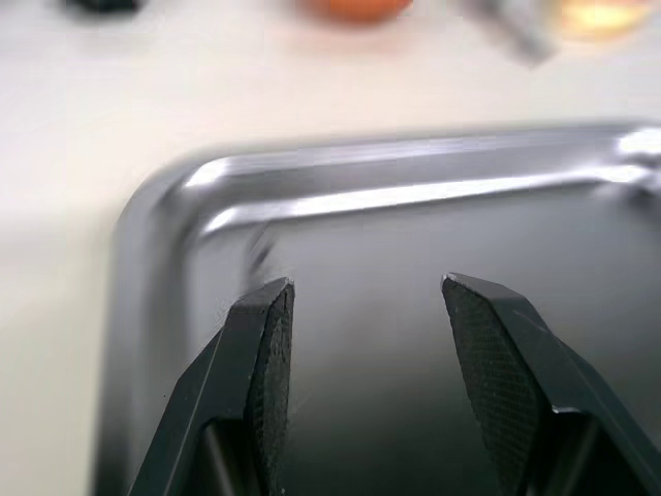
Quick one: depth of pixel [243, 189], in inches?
Approximately 8.2 inches.
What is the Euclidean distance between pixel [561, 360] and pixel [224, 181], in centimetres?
Approximately 18.2 centimetres.
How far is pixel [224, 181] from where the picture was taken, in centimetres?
Approximately 21.1 centimetres.
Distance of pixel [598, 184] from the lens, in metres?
Approximately 0.253 metres.
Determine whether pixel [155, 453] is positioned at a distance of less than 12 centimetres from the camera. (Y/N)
Y.
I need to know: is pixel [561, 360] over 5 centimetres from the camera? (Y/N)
Y.
